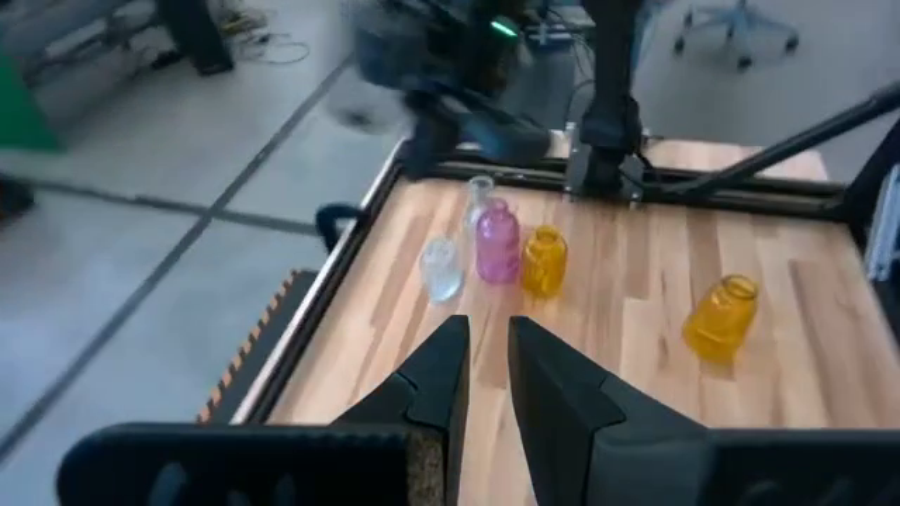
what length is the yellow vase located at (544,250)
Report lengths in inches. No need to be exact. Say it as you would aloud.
four inches
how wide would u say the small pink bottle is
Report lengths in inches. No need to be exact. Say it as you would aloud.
two inches
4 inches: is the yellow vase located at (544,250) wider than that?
no
